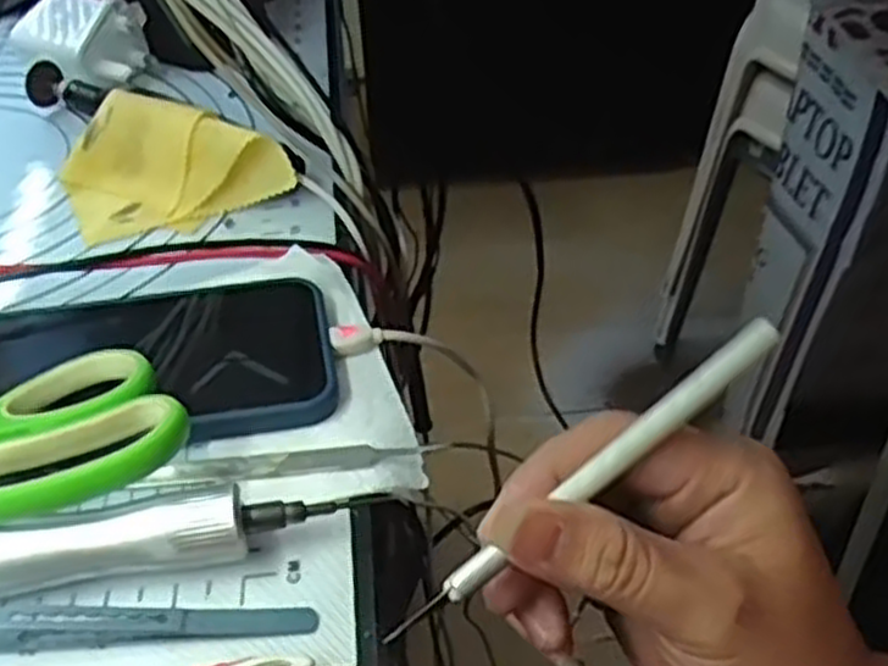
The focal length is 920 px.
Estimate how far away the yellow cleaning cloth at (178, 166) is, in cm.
41.1
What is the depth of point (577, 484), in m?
0.247
